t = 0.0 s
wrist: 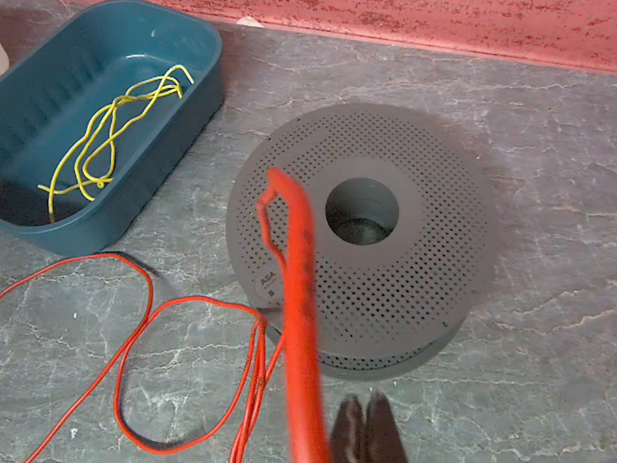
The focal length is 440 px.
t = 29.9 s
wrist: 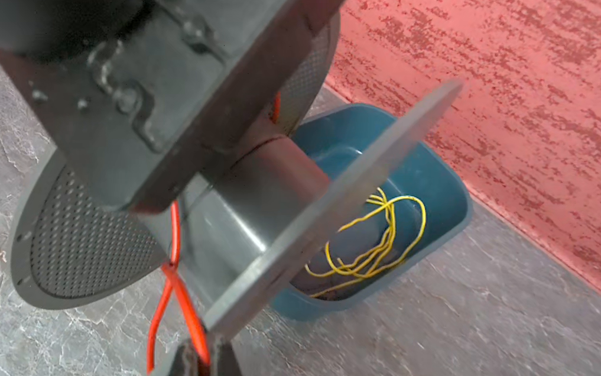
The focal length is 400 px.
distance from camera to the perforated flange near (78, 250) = 15.5 cm.
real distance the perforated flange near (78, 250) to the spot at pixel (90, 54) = 11.4 cm.
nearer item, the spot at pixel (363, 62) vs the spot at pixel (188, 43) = The spot at pixel (188, 43).
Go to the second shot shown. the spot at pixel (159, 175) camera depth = 6.5 cm.
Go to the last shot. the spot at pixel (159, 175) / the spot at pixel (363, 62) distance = 55.3 cm.
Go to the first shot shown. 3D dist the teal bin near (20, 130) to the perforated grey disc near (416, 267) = 38.8 cm.
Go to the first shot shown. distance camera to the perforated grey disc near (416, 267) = 30.6 cm.
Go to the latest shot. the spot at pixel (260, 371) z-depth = 35.0 cm.
